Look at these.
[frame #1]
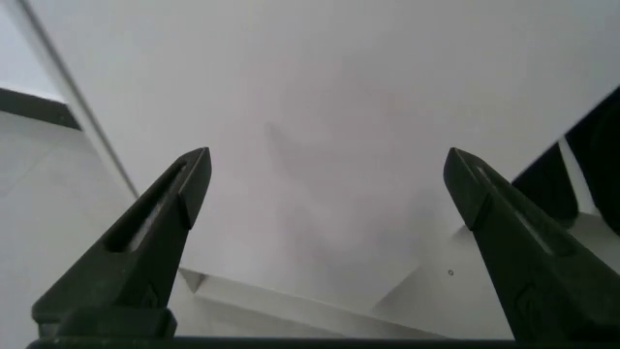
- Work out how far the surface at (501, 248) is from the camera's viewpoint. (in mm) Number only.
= 90
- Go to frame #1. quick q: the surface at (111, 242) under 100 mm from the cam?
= Yes
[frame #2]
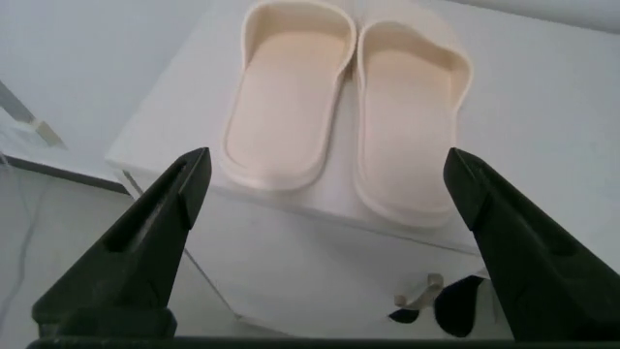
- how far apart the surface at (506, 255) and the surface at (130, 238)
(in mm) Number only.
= 100
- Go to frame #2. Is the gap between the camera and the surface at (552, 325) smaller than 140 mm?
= Yes
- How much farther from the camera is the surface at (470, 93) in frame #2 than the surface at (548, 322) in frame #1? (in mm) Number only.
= 198
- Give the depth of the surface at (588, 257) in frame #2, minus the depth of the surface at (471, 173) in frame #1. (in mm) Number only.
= -33
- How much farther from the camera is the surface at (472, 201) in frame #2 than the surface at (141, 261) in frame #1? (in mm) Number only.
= 33
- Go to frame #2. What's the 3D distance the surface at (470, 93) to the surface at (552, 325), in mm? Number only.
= 239
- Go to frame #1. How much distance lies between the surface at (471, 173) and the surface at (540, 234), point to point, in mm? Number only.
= 30
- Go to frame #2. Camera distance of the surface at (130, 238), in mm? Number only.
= 78
